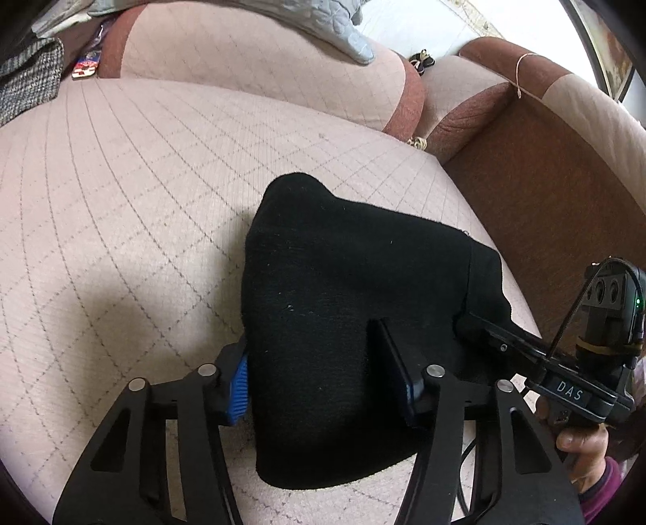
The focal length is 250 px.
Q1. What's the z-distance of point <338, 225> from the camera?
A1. 13.4 cm

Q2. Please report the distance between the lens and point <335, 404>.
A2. 8.8 cm

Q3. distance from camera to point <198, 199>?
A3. 17.6 cm

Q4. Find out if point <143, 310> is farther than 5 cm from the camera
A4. yes

